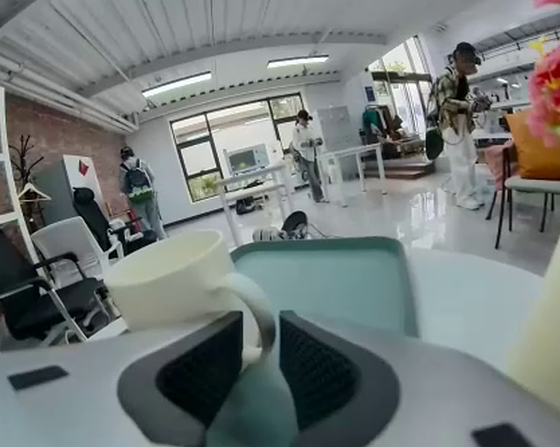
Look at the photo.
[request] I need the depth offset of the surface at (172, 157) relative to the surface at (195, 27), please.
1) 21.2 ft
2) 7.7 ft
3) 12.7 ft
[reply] 2
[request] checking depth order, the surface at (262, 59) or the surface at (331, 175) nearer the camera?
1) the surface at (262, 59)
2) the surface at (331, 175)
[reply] 1
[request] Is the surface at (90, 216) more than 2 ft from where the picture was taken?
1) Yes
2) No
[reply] 1
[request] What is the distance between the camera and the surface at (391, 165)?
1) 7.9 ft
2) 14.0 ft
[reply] 2
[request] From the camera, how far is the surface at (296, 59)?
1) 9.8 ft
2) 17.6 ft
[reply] 1
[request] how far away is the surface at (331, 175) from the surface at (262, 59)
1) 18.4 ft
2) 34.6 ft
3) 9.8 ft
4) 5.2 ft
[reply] 3
